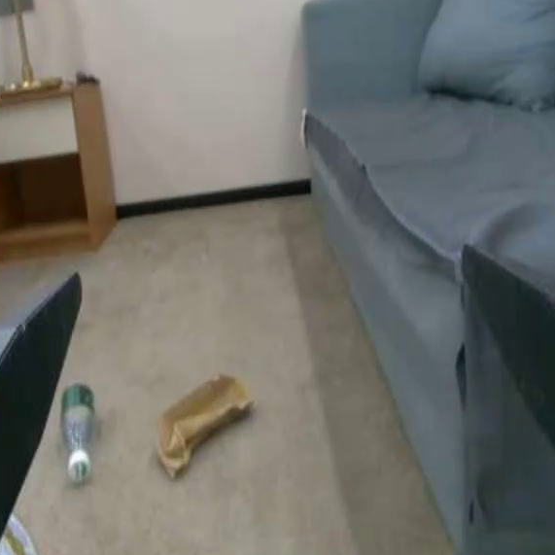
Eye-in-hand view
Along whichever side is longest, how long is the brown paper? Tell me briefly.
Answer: Roughly 171 mm at its longest.
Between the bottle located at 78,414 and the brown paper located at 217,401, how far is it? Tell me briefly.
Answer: Estimated: 234 mm.
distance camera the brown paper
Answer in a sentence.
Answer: The depth is 810 mm.
